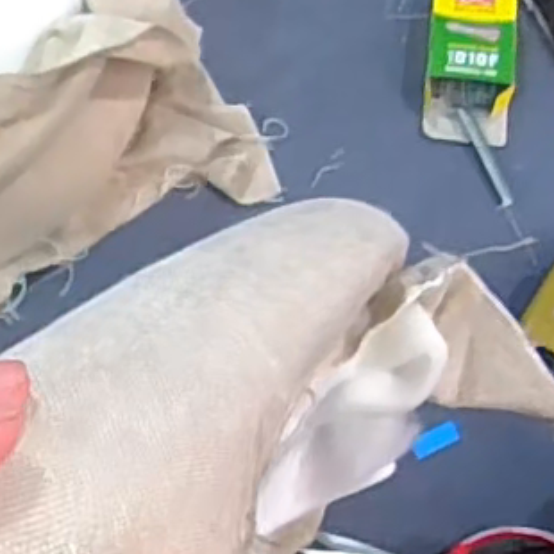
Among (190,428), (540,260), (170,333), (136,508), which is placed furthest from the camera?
(540,260)

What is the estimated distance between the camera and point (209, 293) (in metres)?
0.30

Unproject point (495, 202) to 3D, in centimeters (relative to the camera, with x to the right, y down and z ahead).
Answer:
(18.3, -6.2, 87.0)

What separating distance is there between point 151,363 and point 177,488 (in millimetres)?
34

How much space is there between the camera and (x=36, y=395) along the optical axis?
22.5 cm

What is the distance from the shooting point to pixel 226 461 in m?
0.25

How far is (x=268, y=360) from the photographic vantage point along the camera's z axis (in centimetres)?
29.1

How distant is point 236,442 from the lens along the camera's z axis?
10.20 inches

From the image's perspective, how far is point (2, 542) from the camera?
192mm

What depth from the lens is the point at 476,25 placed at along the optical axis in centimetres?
92.1

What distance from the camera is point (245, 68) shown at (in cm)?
96.1

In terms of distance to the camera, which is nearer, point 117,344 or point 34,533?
point 34,533

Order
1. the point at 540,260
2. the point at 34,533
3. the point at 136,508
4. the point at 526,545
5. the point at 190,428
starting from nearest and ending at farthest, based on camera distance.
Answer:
1. the point at 34,533
2. the point at 136,508
3. the point at 190,428
4. the point at 526,545
5. the point at 540,260

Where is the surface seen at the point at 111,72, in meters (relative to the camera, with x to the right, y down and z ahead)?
(-0.142, -0.177, 0.906)

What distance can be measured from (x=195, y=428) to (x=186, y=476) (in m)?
0.01

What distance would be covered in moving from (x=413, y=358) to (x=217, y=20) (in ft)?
1.96

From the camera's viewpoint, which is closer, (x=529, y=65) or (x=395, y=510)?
(x=395, y=510)

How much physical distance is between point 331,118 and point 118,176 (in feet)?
0.65

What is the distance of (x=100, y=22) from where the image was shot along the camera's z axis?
73.1 cm

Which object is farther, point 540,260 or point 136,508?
point 540,260

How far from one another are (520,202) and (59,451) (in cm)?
70.4

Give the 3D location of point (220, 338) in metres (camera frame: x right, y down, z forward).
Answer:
(-0.015, 0.016, 0.277)

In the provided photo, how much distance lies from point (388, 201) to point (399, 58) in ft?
0.50
